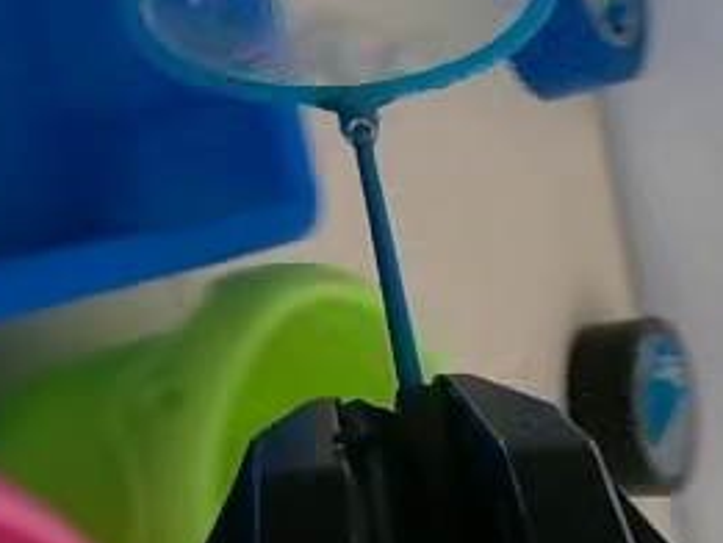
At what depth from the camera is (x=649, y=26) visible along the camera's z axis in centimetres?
61.4

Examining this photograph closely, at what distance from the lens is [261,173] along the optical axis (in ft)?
0.82

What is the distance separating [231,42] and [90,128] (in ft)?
0.32

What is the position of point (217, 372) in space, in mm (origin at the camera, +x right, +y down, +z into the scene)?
(-27, 19, 201)

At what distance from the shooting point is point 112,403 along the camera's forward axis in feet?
0.68

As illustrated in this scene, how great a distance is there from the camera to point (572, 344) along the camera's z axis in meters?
0.54

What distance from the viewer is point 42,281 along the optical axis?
18.5 cm

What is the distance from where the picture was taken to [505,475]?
0.230ft

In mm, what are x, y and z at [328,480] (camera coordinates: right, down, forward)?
(-2, 14, 70)

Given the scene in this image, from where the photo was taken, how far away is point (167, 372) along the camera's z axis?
20.4 cm

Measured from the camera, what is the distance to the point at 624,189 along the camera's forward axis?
0.58 metres

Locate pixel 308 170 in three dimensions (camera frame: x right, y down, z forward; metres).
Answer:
(-0.012, -0.023, 0.252)

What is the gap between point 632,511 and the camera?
6.9cm
